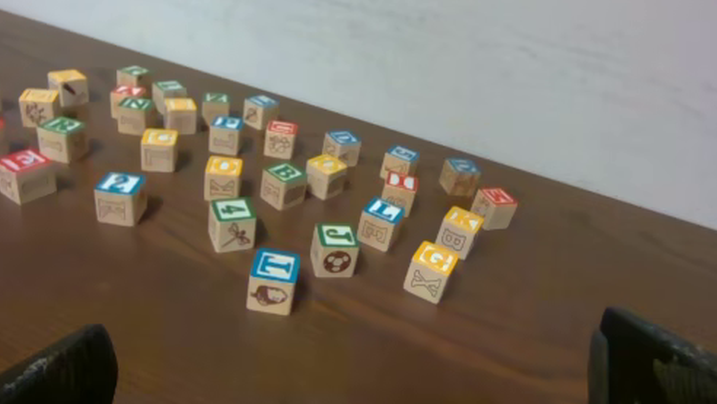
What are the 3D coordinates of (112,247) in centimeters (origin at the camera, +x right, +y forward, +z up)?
(-18.3, 34.7, -3.4)

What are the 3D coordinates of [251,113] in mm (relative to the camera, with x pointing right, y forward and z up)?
(-127, 553, 105)

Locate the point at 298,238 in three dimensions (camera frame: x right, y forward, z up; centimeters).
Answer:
(-5.2, 40.3, -3.1)

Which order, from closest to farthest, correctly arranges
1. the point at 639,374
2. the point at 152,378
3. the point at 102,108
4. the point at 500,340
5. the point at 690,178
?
the point at 639,374 → the point at 152,378 → the point at 500,340 → the point at 102,108 → the point at 690,178

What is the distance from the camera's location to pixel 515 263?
0.44m

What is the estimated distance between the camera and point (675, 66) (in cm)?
51.3

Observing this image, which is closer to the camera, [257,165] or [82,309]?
[82,309]

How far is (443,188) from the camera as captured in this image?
529 millimetres

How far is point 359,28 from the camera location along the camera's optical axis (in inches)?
23.37

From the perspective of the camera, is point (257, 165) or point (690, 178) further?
point (690, 178)

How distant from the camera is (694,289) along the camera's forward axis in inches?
18.29

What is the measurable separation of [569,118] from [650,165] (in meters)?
0.11

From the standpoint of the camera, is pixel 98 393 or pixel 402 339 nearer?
pixel 98 393

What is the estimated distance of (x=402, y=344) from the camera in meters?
0.33

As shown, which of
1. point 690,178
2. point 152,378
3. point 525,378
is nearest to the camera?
point 152,378

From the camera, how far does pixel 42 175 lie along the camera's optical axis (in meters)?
0.37

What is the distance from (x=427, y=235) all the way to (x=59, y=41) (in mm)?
622

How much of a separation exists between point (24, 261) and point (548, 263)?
1.411 feet

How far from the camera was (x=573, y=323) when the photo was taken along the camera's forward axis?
384 millimetres

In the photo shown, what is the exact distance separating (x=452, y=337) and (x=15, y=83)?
55.9 centimetres

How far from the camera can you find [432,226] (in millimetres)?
460

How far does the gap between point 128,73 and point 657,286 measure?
2.010ft

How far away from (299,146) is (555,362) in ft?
1.13
